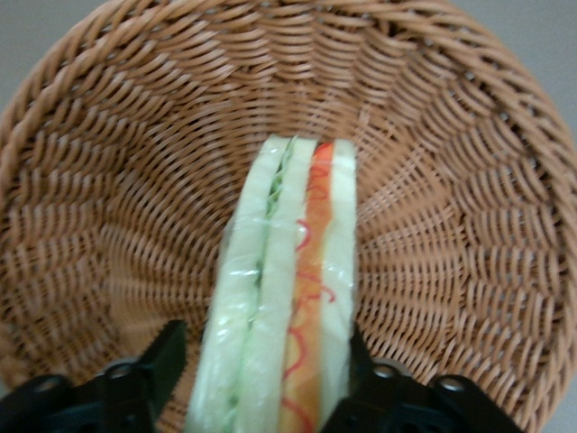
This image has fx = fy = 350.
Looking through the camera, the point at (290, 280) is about 130 mm away.
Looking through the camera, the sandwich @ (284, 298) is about 126 mm away.
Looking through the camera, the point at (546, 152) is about 146 mm away.
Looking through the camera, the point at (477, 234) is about 192 mm away.
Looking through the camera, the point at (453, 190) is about 192 mm away.
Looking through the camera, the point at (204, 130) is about 193 mm away.
